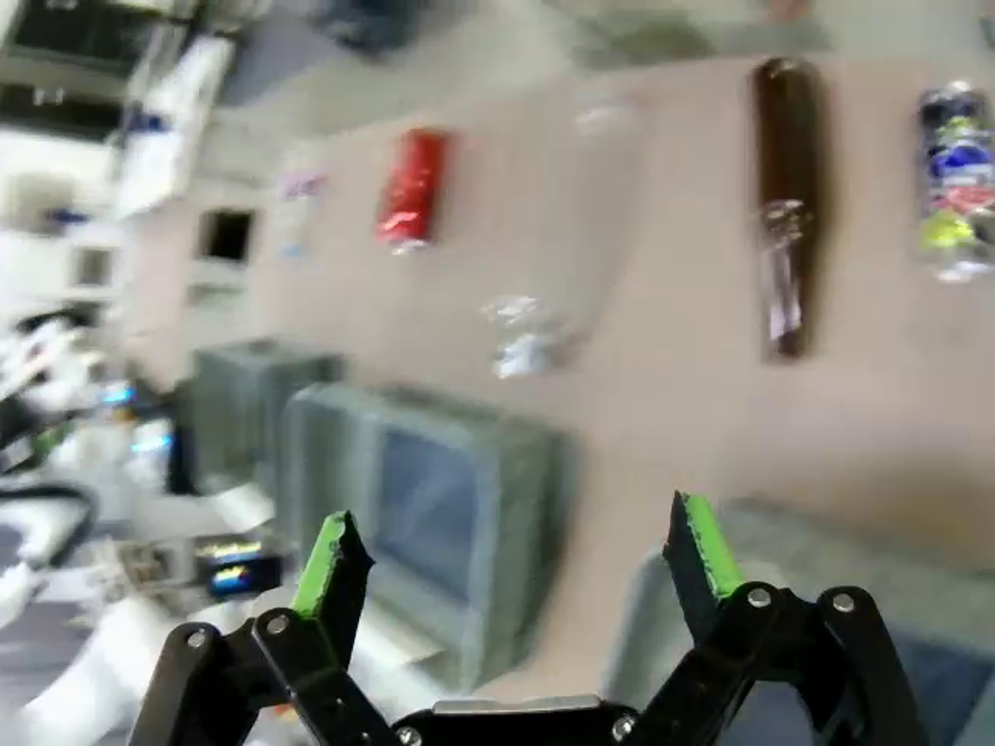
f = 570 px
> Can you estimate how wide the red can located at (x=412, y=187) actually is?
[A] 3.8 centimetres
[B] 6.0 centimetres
[B]
